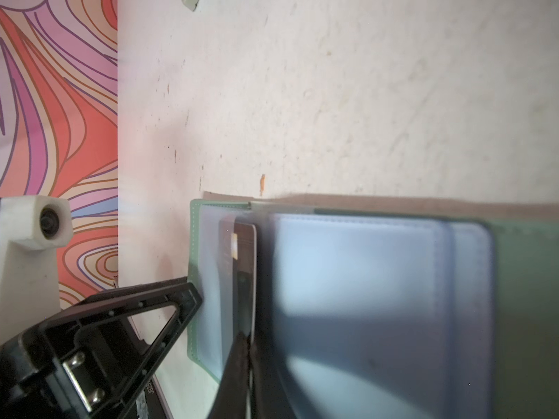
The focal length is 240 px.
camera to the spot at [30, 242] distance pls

around 4.7 inches

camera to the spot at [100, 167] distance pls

around 17.6 inches

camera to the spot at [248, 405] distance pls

around 2.6 inches

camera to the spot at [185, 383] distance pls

around 7.5 inches

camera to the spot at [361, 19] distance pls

around 3.1 inches

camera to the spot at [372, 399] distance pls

around 2.9 inches

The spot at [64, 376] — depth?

around 4.0 inches

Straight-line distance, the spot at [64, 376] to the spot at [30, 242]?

around 2.9 inches

